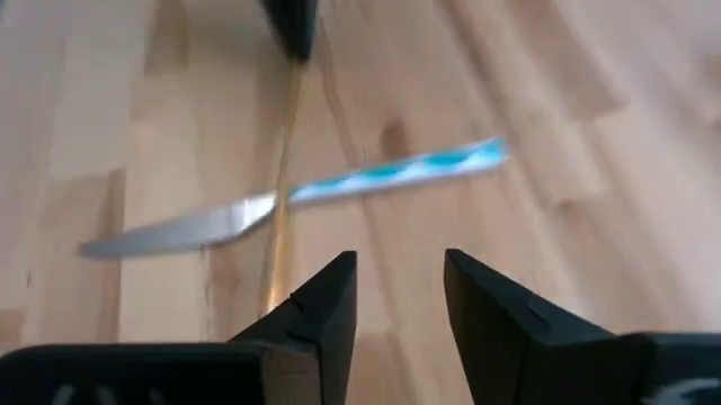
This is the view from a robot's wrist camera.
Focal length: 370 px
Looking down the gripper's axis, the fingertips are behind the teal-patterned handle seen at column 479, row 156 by 115 mm.
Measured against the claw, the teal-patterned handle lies right.
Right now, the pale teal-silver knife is 131 mm from the gripper tips.
